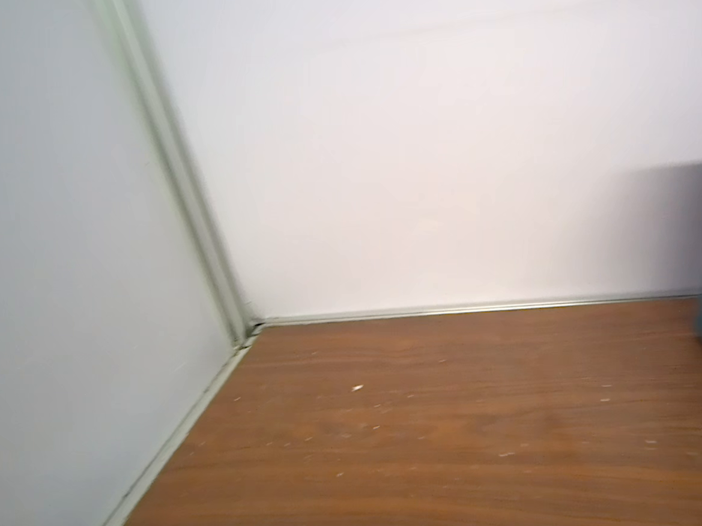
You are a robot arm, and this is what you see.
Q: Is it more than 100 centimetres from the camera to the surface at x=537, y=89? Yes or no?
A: No.
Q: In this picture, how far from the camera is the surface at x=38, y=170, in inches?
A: Looks like 15.2 inches.
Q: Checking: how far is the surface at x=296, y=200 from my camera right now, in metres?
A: Approximately 0.557 metres.
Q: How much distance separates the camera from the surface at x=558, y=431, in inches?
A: The camera is 11.8 inches from the surface at x=558, y=431.
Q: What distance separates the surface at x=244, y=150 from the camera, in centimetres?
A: Roughly 54.9 centimetres.
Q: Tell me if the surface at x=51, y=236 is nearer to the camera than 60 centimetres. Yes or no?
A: Yes.
